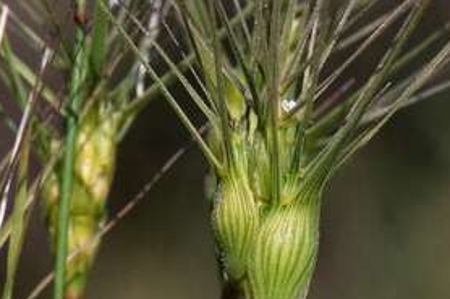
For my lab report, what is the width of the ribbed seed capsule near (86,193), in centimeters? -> My estimate is 0.5 cm.
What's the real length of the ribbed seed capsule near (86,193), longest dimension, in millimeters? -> About 14 mm.
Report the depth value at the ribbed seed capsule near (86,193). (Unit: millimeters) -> Around 191 mm.
